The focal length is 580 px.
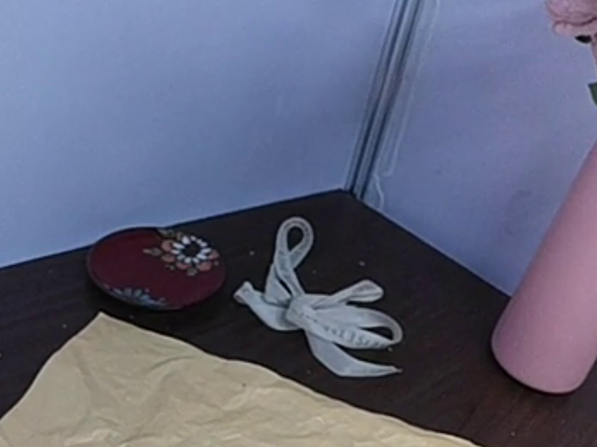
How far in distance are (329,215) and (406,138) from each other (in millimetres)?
192

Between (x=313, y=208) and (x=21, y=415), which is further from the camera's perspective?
(x=313, y=208)

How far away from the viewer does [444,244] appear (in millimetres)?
914

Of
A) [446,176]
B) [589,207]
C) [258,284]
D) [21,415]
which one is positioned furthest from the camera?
[446,176]

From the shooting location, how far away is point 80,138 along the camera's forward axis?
607mm

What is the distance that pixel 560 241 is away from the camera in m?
0.536

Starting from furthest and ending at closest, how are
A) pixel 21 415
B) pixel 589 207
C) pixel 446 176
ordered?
pixel 446 176 → pixel 589 207 → pixel 21 415

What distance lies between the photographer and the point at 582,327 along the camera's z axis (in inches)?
21.11

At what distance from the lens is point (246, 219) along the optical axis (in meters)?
0.803

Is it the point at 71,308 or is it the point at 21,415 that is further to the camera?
the point at 71,308

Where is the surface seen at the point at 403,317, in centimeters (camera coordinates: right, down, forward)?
(12.3, 11.0, 66.7)

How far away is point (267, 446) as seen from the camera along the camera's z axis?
0.456m

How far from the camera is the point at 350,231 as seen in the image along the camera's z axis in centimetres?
83.4

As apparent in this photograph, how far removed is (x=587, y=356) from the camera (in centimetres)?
55.6

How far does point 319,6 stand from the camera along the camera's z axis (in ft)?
2.473

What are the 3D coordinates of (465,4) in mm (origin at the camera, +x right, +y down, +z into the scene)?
(244, -331, 802)

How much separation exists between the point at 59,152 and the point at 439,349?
475mm

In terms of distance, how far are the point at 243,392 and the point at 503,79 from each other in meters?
0.572

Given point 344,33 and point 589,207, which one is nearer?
point 589,207

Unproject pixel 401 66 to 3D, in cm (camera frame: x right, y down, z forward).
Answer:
(16.2, -25.2, 89.3)

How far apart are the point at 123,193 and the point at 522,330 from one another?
0.485 meters

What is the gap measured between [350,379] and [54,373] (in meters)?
0.282

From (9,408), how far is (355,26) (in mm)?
675
